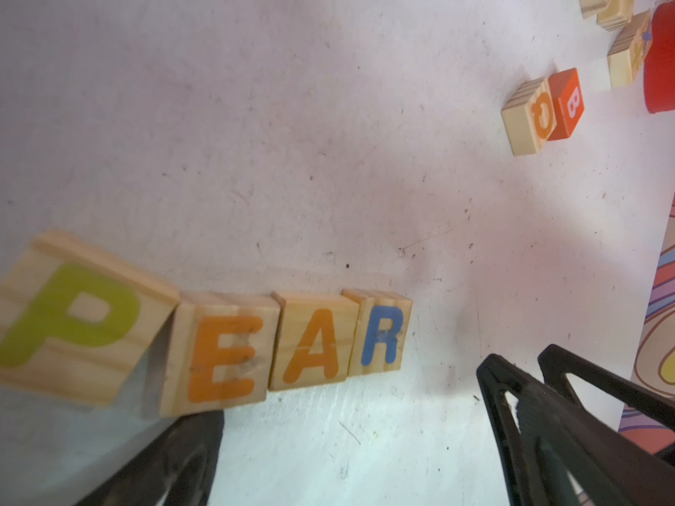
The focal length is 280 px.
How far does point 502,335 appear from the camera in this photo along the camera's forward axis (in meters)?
0.194

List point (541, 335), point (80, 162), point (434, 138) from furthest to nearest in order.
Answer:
point (541, 335)
point (434, 138)
point (80, 162)

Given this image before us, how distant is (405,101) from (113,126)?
104mm

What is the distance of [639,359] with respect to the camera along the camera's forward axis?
0.472 m

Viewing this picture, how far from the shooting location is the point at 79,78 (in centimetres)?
7.3

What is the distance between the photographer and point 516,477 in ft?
0.390

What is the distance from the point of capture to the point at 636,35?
219 millimetres

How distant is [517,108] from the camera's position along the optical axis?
0.498 feet

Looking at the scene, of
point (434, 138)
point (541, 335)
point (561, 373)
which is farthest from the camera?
point (541, 335)

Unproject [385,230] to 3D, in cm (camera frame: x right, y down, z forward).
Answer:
(2.3, -1.0, 12.7)

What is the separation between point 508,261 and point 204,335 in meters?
0.186

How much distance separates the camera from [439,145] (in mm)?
137

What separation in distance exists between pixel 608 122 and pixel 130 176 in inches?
14.26

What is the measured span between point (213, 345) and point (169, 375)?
12 millimetres

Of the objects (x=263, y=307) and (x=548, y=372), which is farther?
(x=548, y=372)

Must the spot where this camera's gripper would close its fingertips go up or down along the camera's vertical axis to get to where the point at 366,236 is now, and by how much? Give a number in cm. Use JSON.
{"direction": "up", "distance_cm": 5.6}

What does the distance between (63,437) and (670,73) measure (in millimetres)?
499

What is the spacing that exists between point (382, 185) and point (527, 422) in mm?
94

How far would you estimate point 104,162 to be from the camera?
78 millimetres

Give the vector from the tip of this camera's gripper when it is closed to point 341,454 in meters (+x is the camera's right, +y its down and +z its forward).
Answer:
(-0.005, 0.038, 0.037)

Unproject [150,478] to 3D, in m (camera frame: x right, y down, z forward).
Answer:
(-0.042, 0.048, 0.068)

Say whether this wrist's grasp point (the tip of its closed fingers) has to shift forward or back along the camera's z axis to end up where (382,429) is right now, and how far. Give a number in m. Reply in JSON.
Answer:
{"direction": "forward", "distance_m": 0.049}

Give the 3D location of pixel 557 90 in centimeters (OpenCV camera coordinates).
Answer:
(14.2, -9.8, 16.9)

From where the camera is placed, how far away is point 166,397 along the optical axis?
0.080 metres

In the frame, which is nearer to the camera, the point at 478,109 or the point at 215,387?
the point at 215,387

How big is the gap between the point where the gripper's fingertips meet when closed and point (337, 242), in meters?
0.057

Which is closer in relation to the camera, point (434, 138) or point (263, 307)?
point (263, 307)
